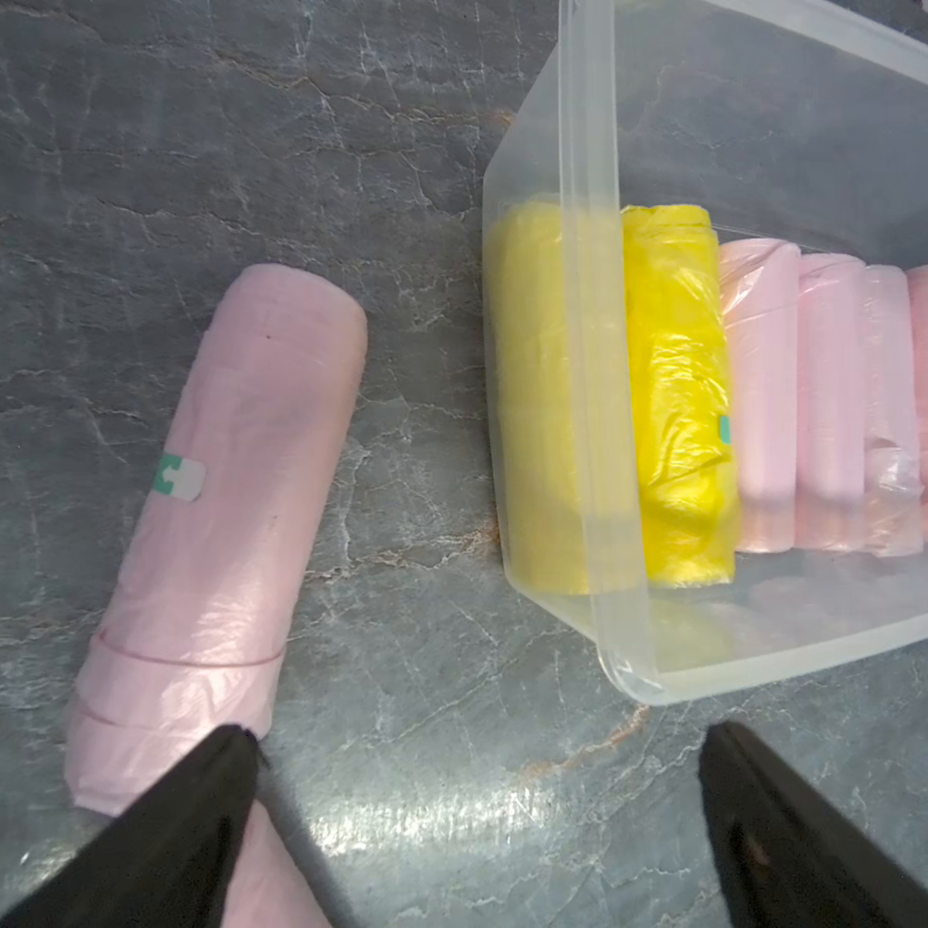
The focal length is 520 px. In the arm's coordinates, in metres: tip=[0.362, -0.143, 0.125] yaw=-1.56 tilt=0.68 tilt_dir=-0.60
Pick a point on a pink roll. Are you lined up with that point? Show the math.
Pink roll: pixel (759, 262)
Where the gripper would land, going straight down: (344, 620)
Error right in the picture ≈ 0.163 m
Error up in the picture ≈ 0.136 m
Picture right, in the arm's axes = (cos(yaw), sin(yaw)) = (cos(-1.56), sin(-1.56)) = (0.011, -1.000)
Picture up, in the arm's axes = (-sin(yaw), cos(yaw)) = (1.000, 0.011)
Move = error right × picture right + error up × picture up = 0.163 × (0.011, -1.000) + 0.136 × (1.000, 0.011) = (0.138, -0.162) m
New position = tip + move = (0.362, -0.143) + (0.138, -0.162) = (0.500, -0.305) m
Distance to move = √(0.138² + (-0.162)²) = 0.213 m
Lined up (within 0.02 m)? 0.213 ≥ 0.02, so no
